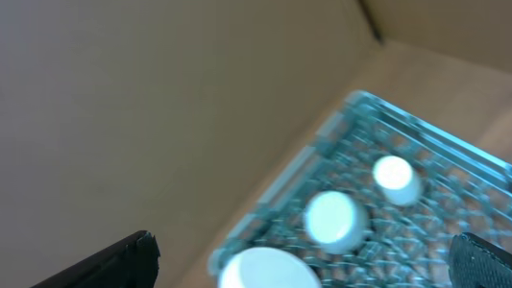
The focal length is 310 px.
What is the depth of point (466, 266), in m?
0.086
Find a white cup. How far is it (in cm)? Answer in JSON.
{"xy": [396, 177], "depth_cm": 52.1}
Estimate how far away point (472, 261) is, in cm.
8.4
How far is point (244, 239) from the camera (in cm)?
67.7
